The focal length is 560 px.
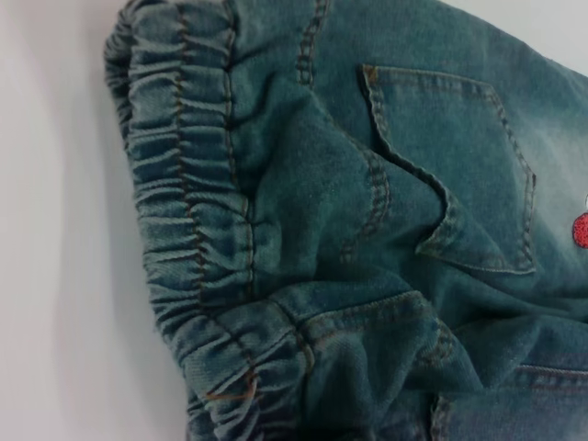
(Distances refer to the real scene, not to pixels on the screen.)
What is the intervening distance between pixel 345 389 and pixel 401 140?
11.8 centimetres

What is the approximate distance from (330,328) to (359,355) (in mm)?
15

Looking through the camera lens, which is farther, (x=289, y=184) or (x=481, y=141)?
(x=481, y=141)

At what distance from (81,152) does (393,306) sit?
0.13 metres

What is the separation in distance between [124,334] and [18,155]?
0.07 meters

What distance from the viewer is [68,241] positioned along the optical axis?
0.600ft

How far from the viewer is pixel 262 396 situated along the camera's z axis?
0.19 meters

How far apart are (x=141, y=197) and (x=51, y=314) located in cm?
4.7

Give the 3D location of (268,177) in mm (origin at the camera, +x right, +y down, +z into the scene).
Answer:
(-7, -16, 203)

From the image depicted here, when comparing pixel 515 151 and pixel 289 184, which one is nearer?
pixel 289 184

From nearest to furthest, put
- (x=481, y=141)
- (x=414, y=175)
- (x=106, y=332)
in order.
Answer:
(x=106, y=332) → (x=414, y=175) → (x=481, y=141)

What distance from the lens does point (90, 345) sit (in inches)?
7.12

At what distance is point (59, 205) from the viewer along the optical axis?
18.3 cm

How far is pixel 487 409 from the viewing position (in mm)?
253

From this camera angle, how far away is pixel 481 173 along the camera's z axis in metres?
0.29

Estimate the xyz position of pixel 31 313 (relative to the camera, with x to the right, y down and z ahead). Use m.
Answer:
(-0.078, 0.028, 0.173)

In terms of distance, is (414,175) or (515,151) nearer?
(414,175)

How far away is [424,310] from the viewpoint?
0.22 metres

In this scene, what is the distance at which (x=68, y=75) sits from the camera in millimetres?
193

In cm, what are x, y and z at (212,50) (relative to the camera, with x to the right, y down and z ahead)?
(-2.6, -6.0, 19.7)

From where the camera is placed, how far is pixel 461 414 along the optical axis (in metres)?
0.25

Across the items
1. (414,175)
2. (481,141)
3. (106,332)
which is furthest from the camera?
(481,141)
